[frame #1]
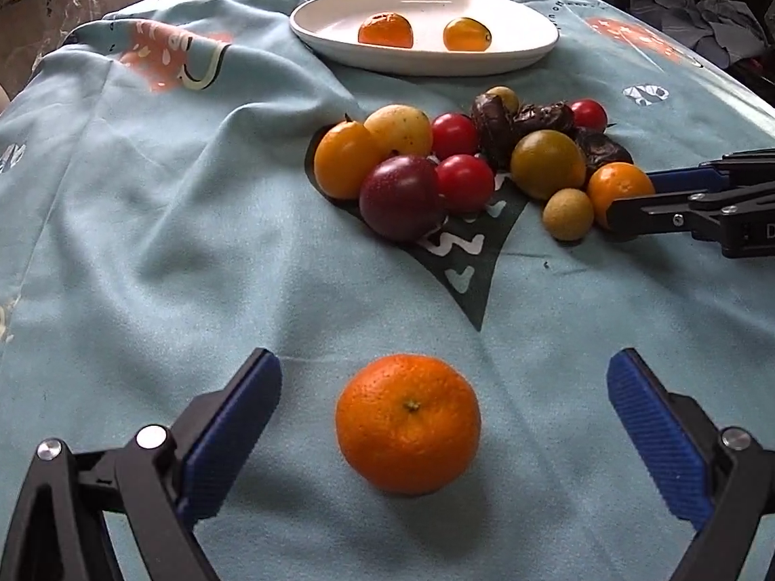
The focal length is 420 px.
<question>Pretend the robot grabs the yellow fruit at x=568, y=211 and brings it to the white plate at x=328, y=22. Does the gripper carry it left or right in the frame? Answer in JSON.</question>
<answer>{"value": "left"}</answer>
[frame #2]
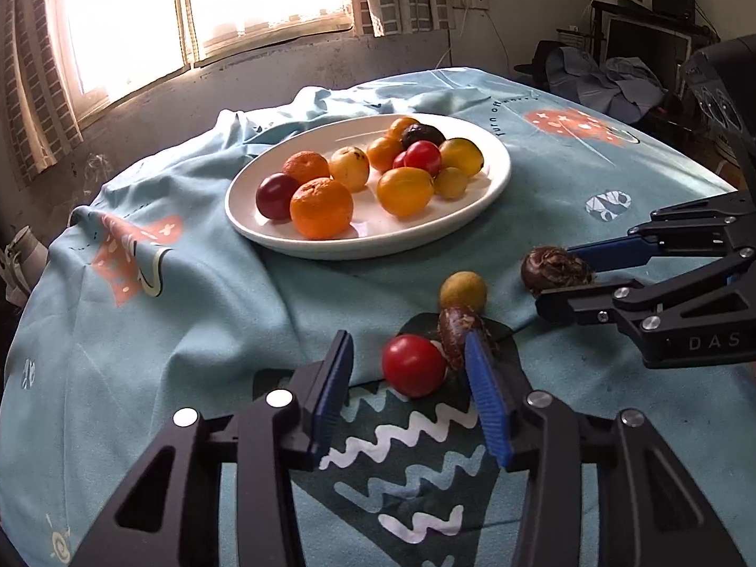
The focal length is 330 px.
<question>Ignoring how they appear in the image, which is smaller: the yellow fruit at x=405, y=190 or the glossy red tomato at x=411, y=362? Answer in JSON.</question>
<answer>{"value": "glossy red tomato"}</answer>
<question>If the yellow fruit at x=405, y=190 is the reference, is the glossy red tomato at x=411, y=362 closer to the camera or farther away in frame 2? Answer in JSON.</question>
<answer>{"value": "closer"}</answer>
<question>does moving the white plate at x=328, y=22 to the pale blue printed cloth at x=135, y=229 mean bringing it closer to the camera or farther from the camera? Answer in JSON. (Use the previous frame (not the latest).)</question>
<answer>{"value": "closer"}</answer>
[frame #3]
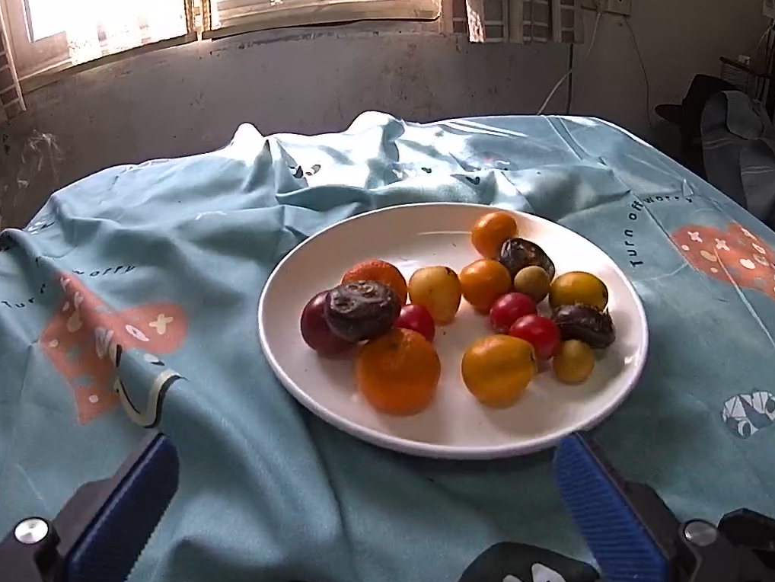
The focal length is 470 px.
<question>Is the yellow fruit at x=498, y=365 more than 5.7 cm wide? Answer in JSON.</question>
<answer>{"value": false}</answer>
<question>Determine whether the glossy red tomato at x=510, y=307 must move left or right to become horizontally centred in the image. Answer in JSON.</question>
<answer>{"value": "left"}</answer>
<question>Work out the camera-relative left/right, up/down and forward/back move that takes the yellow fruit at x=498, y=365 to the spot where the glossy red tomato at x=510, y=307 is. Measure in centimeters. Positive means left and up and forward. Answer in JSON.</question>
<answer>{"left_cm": -2.0, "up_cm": 3.0, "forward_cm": 4.1}</answer>
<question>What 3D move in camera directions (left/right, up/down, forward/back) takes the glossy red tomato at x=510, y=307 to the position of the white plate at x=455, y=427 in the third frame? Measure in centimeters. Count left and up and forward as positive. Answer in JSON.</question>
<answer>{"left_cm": 4.2, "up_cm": -6.4, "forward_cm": -3.9}</answer>
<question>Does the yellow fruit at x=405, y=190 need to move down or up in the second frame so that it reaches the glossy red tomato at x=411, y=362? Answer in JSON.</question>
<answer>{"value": "down"}</answer>
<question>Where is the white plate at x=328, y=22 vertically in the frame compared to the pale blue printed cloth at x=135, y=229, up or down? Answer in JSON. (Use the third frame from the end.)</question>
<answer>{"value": "up"}</answer>
